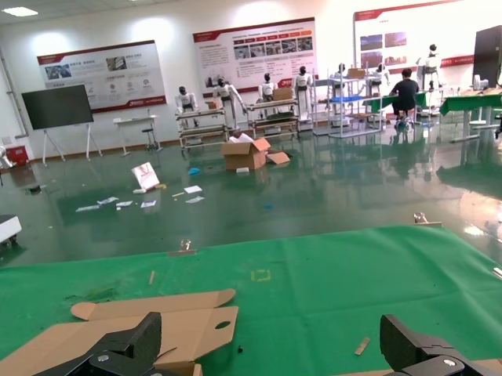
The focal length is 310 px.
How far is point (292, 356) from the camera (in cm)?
42.1
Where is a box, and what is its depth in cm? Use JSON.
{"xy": [241, 154], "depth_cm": 421.2}
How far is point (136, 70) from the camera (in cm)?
500.8
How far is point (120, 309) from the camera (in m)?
0.564
